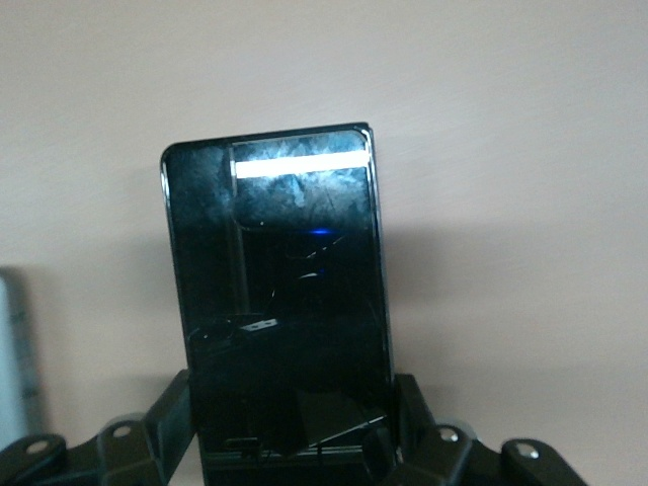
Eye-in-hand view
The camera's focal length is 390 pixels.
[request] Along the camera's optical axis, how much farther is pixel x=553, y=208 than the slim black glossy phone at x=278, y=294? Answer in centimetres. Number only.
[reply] 2.3
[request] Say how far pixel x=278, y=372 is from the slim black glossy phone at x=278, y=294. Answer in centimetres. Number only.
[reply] 2.6
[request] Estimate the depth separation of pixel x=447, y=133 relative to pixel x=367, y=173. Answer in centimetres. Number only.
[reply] 2.9
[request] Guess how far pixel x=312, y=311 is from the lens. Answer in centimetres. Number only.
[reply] 12.6
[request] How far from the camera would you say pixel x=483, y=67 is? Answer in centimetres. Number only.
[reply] 14.6
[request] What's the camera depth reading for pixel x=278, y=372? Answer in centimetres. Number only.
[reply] 12.8
